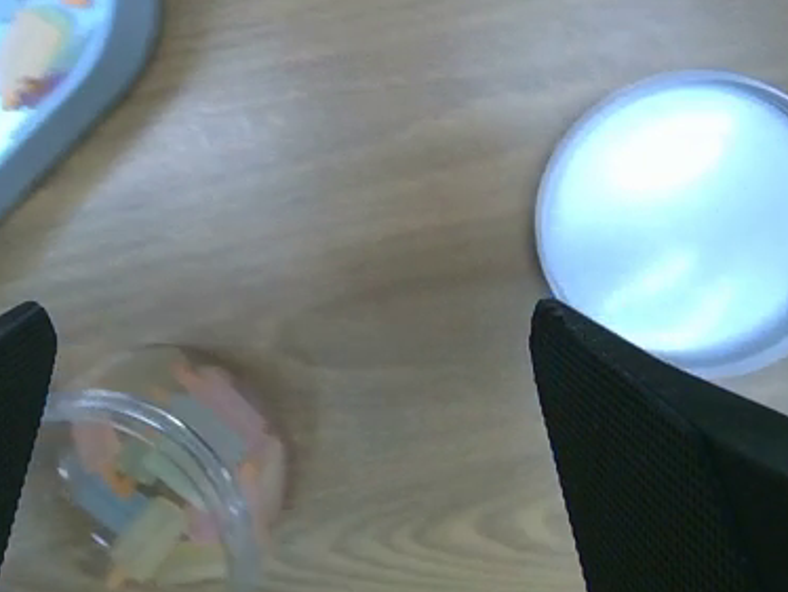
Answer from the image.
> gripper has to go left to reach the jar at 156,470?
Yes.
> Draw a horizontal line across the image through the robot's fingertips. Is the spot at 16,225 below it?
No.
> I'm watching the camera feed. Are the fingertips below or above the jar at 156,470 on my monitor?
Above.
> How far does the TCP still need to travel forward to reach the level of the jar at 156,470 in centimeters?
2.8cm.
